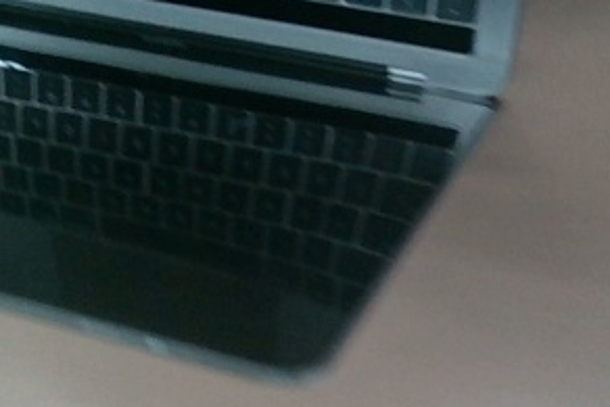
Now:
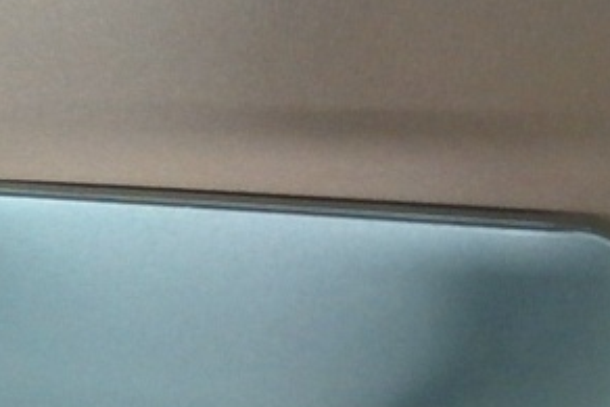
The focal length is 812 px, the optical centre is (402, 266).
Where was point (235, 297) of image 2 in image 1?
out of view
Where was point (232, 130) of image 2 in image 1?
out of view
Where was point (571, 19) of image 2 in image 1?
out of view
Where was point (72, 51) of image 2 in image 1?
out of view
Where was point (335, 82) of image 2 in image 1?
out of view
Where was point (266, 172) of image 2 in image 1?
out of view
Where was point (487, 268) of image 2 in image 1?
out of view
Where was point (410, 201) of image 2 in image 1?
out of view
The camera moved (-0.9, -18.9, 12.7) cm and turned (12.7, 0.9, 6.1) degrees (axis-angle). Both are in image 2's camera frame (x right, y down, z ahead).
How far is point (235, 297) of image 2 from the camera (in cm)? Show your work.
Match in image 1: out of view, so can't triangulate
Estimated depth: about 15.1 cm
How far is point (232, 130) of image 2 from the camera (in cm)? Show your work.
Match in image 1: out of view, so can't triangulate
Estimated depth: about 14.9 cm
